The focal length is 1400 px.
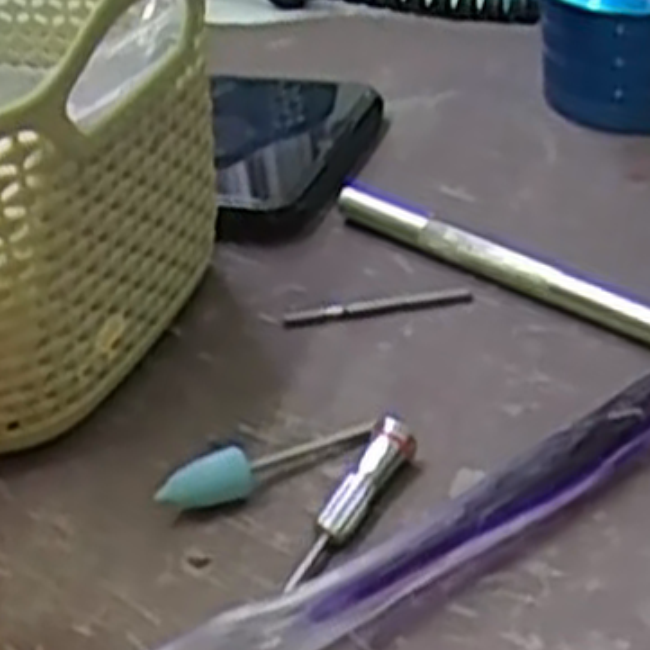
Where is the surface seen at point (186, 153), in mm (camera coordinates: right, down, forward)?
(-31, -38, 311)

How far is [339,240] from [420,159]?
4.5 centimetres

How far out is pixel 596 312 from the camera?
0.32 meters

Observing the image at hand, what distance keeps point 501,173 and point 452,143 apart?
0.03 m

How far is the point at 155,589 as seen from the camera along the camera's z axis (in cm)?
26.9

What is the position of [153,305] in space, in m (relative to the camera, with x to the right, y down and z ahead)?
(-0.038, -0.004, 0.312)

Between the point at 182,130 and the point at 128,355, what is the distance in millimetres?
51

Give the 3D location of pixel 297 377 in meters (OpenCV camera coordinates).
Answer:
(-0.006, 0.012, 0.316)

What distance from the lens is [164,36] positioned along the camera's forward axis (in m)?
0.30

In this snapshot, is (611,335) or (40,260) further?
(611,335)

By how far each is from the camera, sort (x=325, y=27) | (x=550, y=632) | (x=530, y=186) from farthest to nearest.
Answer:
(x=325, y=27) → (x=530, y=186) → (x=550, y=632)

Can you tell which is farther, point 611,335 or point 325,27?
point 325,27

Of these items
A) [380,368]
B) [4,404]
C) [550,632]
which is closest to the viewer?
[550,632]

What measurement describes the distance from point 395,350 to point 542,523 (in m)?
0.06

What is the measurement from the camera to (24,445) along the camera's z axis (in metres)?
0.29

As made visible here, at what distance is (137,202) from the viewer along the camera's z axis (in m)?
0.29

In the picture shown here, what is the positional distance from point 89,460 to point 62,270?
4.6 centimetres

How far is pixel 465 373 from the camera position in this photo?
0.31m

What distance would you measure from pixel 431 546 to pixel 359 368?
62mm

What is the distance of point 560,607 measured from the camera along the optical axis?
0.26 metres

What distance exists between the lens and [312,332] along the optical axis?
327 millimetres

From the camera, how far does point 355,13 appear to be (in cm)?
46.3
